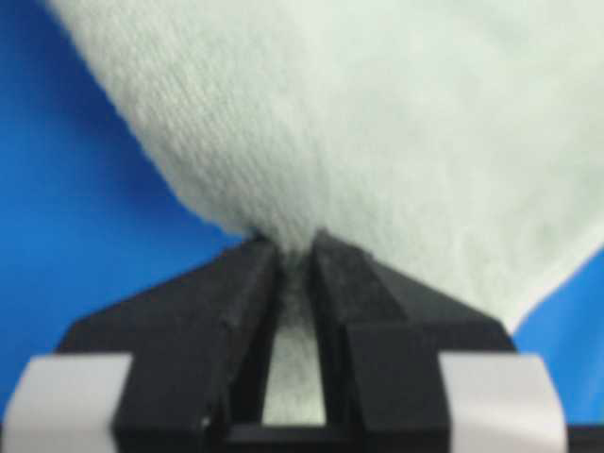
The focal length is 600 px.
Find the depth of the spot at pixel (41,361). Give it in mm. 98 mm
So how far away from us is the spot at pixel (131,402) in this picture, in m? 0.092 m
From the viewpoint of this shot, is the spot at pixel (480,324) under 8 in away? yes
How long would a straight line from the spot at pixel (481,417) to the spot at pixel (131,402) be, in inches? 2.1 in
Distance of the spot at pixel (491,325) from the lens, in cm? 11.2 cm
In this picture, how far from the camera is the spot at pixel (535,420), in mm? 92 mm
